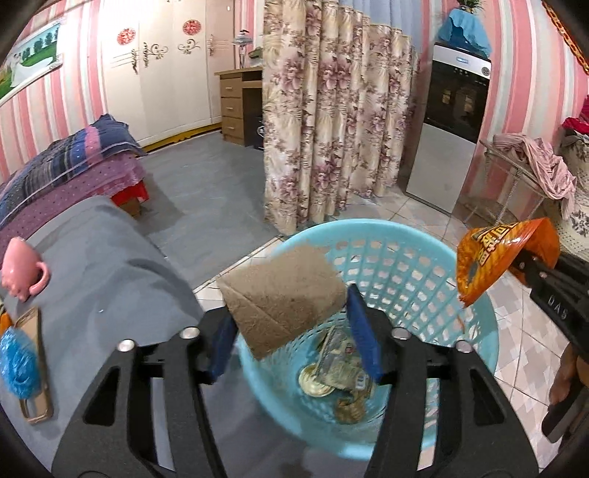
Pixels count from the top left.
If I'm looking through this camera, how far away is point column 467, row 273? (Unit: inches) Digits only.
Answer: 6
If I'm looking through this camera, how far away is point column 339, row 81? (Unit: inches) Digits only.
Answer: 26
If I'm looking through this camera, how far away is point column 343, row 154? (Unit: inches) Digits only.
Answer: 35
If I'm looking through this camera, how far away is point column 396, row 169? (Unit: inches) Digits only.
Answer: 47
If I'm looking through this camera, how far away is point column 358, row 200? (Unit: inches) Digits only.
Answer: 50
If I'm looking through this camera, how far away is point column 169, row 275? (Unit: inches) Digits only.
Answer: 10
